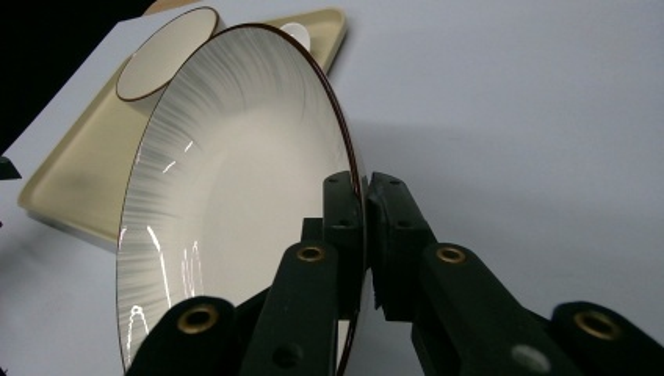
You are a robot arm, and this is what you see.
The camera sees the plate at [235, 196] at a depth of 0.20 meters.
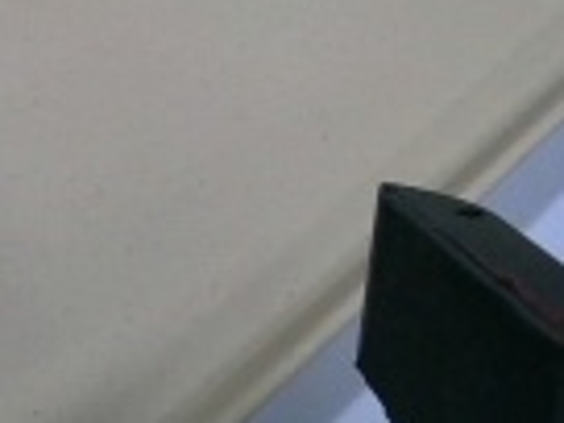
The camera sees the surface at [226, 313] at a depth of 0.19 meters.
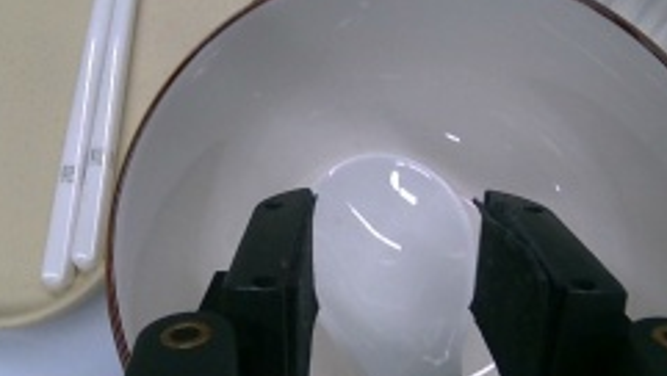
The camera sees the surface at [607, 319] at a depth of 0.07 meters.
